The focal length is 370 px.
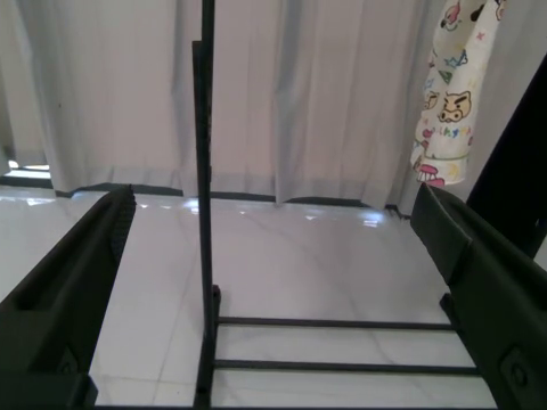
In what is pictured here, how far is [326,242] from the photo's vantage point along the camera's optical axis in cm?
138.7

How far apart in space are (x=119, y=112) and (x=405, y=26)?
109.1cm

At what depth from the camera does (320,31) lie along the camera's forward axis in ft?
4.29

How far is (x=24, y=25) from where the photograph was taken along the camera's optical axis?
1.13 metres

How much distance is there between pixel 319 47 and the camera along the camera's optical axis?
1331 mm

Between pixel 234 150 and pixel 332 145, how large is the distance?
1.305 ft

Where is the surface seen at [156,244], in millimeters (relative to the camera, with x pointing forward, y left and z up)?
(1270, 410, -139)

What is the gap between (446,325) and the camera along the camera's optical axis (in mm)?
1073

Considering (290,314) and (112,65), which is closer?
(290,314)

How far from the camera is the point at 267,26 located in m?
1.29

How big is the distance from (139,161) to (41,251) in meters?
0.53

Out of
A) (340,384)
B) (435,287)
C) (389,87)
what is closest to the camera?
(340,384)

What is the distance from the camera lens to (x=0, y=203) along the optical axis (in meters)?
1.37

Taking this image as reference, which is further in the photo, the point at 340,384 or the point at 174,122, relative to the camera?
the point at 174,122

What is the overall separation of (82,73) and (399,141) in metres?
1.23

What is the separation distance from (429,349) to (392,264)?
0.35 metres

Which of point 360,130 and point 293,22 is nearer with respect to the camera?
point 293,22

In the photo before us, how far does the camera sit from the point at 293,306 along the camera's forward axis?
1.08 m

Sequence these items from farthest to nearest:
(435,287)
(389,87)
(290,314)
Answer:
(389,87)
(435,287)
(290,314)

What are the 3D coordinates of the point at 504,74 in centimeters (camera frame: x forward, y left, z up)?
(139.0, -83.2, 47.3)

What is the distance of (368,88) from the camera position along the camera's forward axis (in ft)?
4.62

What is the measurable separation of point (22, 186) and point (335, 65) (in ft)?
4.48

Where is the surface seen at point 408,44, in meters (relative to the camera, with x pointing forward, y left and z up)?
(1.324, -0.471, 0.561)
